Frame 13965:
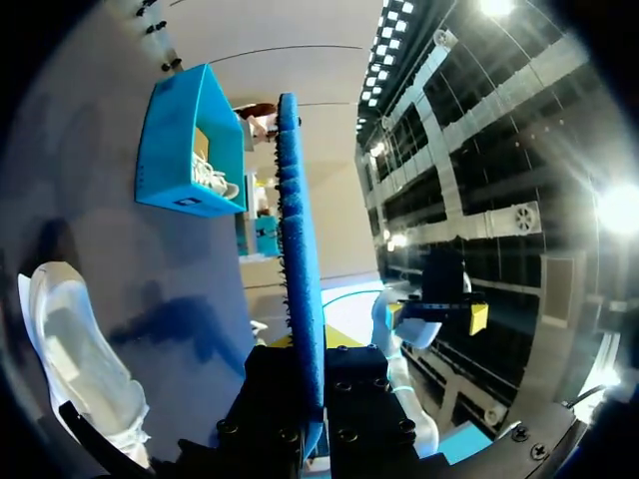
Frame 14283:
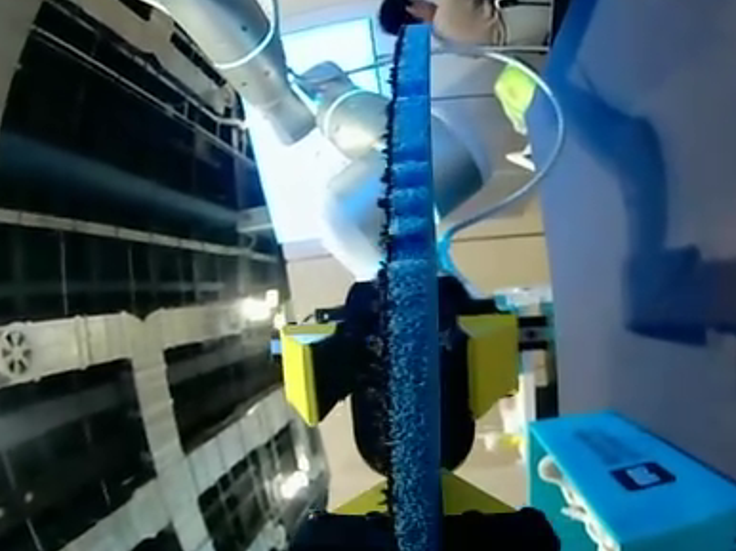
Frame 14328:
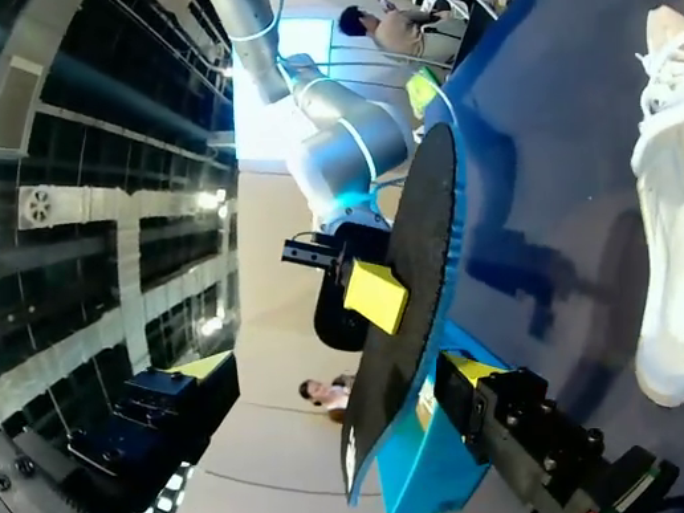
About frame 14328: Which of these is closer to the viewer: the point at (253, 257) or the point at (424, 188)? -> point at (424, 188)
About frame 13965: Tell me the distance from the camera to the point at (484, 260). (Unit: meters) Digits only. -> 3.6
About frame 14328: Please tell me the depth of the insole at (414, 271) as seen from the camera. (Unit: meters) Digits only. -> 0.1
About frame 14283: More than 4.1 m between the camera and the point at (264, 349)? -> yes
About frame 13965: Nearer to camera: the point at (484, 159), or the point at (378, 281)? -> point at (378, 281)
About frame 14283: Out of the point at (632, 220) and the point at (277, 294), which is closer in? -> point at (632, 220)
